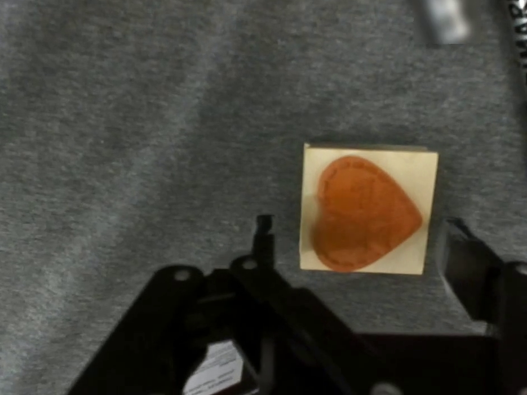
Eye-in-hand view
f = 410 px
Verify: width of the heart-printed block @ (368, 218) > 2 centimeters? Reply YES or NO. Answer: YES
